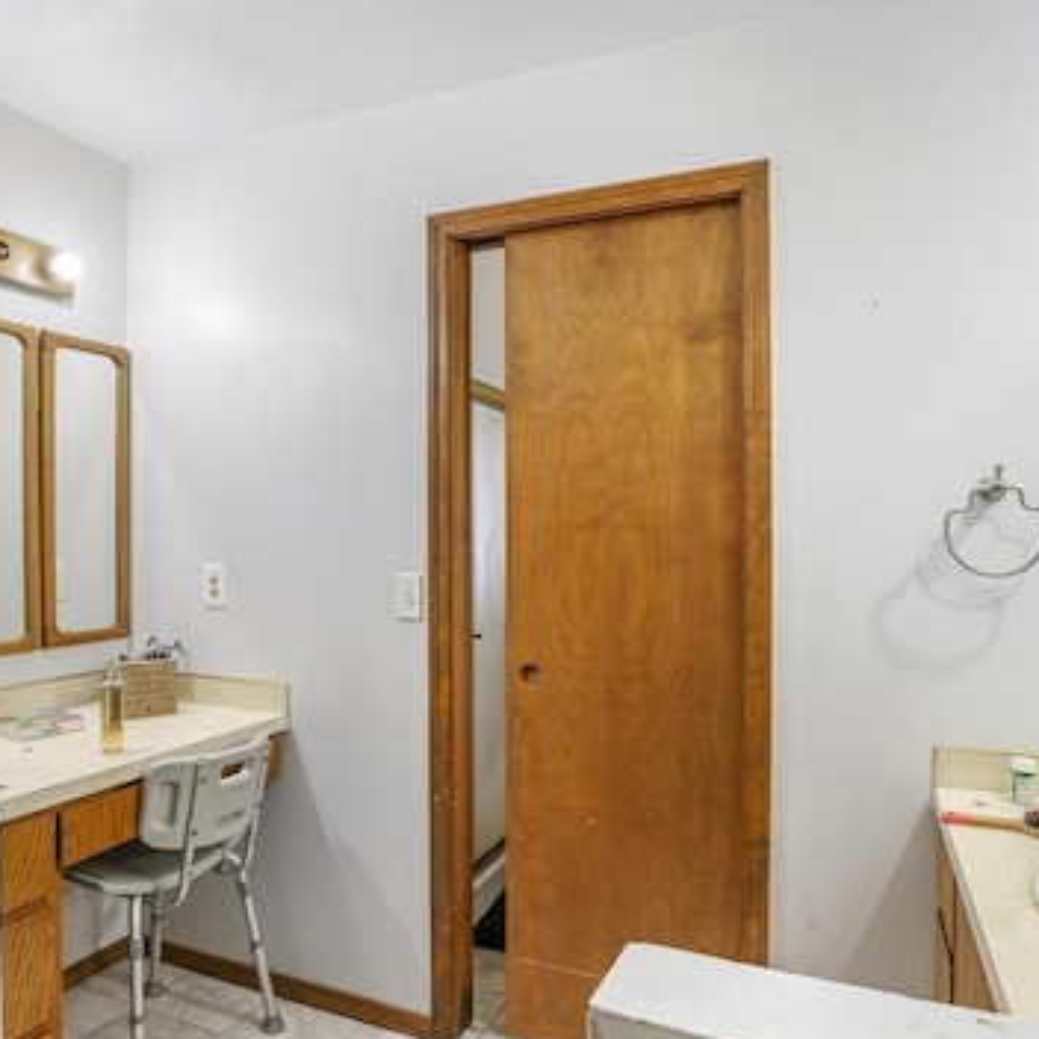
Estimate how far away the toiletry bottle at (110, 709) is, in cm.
200.0
